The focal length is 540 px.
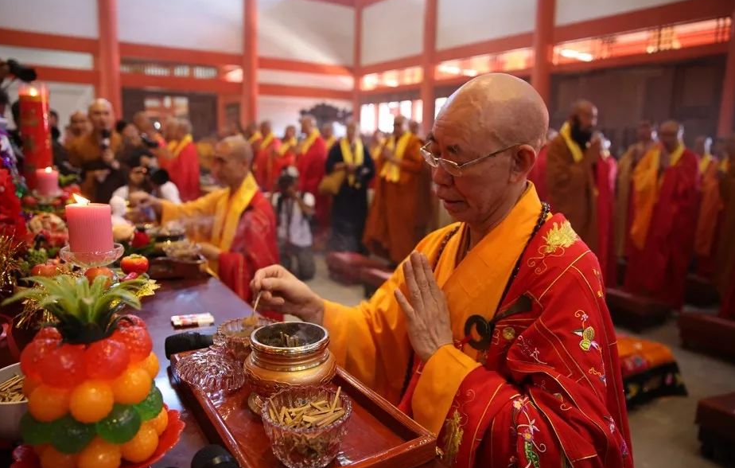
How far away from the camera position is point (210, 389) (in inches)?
42.4

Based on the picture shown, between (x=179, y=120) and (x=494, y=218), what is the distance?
262 inches

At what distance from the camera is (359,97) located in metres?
11.9

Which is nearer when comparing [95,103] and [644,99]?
[95,103]

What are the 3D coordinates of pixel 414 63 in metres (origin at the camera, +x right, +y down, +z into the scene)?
(0.89, -3.21, 10.12)

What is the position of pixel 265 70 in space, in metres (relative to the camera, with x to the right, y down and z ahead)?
(-2.07, -3.31, 10.90)

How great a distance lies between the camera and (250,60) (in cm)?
1043

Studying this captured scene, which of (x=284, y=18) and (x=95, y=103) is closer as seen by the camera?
(x=95, y=103)

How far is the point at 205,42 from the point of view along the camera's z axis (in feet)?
33.2

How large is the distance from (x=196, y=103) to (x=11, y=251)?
10.3m

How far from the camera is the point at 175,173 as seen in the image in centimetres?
668

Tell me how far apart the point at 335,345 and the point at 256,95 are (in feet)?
32.1

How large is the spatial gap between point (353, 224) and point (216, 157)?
4.37m

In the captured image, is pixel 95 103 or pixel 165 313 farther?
pixel 95 103

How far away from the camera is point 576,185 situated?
4844 millimetres

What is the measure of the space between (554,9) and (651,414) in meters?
6.12

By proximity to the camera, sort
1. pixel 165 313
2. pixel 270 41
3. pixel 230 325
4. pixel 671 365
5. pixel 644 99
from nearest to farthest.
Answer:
pixel 230 325 < pixel 165 313 < pixel 671 365 < pixel 644 99 < pixel 270 41

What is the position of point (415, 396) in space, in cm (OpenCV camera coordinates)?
(11, 36, 119)

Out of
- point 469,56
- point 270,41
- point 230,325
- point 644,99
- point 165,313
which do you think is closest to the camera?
point 230,325

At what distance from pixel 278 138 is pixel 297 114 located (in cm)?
244

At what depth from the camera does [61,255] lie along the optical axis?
124 centimetres

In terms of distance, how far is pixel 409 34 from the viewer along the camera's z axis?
405 inches

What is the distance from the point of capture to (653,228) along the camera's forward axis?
4.97 m
